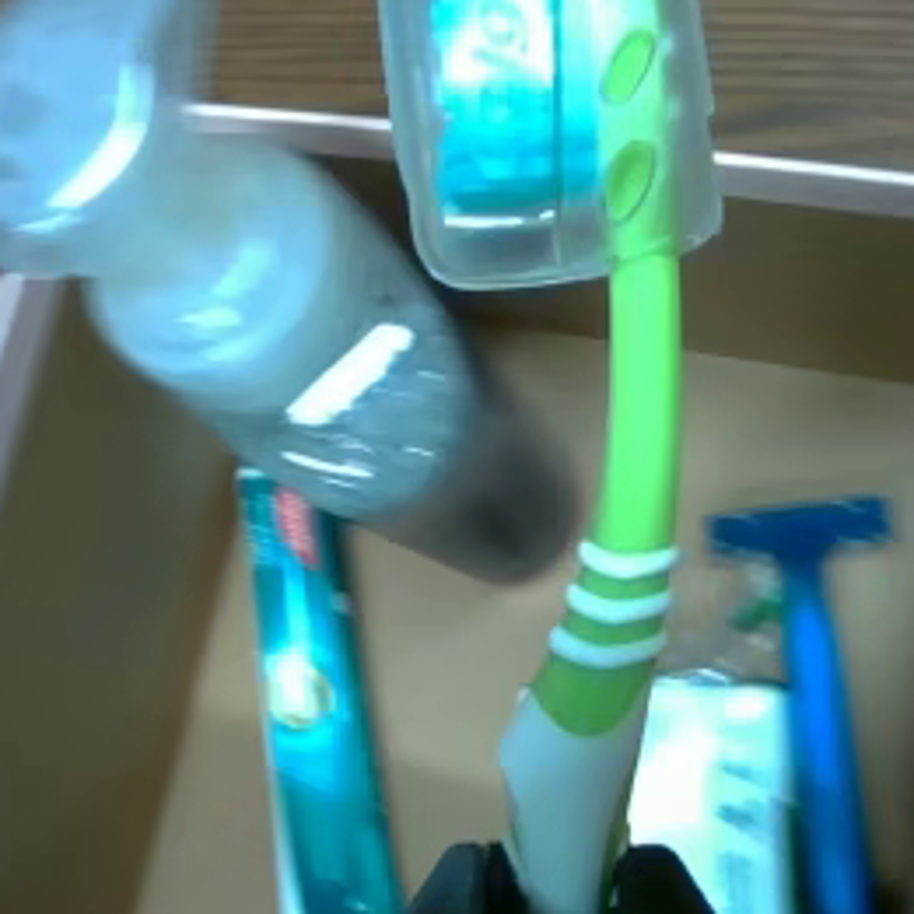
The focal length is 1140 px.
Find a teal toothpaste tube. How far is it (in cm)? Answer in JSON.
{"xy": [327, 803], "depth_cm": 26.8}
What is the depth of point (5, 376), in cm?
21.4
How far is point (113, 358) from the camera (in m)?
0.24
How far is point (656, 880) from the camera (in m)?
0.08
